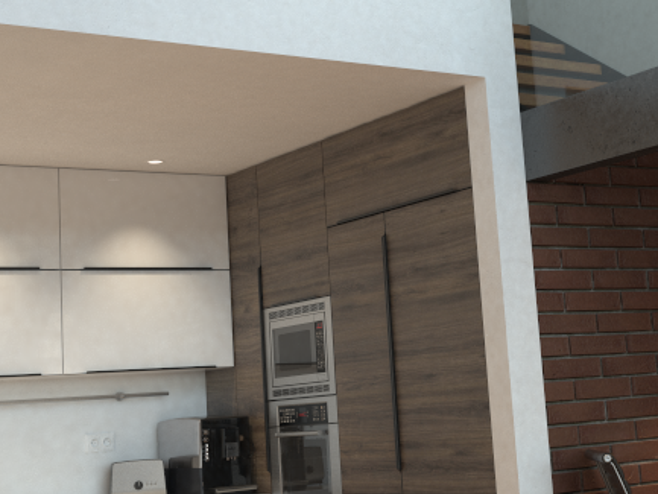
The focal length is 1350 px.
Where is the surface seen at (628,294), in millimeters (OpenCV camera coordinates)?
(1185, 188, 5288)

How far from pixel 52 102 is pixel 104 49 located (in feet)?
2.47

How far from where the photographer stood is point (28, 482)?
6397mm

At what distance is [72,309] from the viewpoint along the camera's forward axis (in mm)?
6278

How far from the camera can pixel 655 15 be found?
4.57 m

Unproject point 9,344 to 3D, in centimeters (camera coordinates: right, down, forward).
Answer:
(-140, 42, 611)

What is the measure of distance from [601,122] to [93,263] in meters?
2.67

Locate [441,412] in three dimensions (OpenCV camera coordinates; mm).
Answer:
(438, 639, 5259)

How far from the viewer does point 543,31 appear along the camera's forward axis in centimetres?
507

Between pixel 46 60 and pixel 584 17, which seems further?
pixel 584 17

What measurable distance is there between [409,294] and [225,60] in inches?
53.6

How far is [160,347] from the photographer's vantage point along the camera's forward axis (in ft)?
21.3

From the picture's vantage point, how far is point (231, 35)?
4481 millimetres

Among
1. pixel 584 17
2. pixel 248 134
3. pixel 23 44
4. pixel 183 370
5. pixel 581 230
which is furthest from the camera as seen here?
pixel 183 370

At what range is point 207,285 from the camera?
6.66 m

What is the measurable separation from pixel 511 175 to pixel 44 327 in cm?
235

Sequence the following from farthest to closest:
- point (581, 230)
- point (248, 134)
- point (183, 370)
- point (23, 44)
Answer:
point (183, 370) > point (248, 134) > point (581, 230) > point (23, 44)

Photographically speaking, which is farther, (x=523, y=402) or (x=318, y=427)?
(x=318, y=427)

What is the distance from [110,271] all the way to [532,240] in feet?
7.32

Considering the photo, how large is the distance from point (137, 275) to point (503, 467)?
2268 mm

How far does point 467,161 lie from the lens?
5.14 meters

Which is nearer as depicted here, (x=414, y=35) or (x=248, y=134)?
(x=414, y=35)

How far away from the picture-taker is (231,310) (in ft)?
22.0
